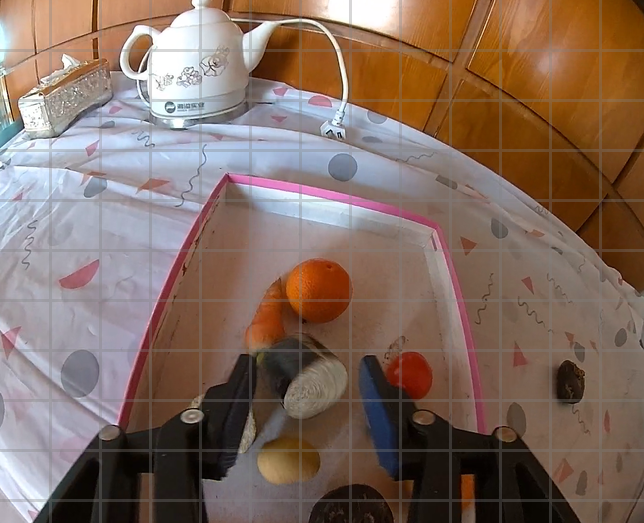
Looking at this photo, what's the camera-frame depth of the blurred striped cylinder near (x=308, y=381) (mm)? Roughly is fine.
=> About 107 millimetres.
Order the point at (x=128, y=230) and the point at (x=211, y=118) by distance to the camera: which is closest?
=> The point at (x=128, y=230).
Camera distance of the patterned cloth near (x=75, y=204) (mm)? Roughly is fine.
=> About 203 millimetres.
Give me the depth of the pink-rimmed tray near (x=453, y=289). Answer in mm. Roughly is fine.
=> About 196 millimetres.
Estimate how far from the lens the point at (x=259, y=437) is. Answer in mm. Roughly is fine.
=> About 125 millimetres.
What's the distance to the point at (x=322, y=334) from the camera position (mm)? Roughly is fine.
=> About 175 millimetres.
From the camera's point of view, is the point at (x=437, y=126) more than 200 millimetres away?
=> Yes.
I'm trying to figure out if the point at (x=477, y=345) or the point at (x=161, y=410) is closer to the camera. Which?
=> The point at (x=161, y=410).
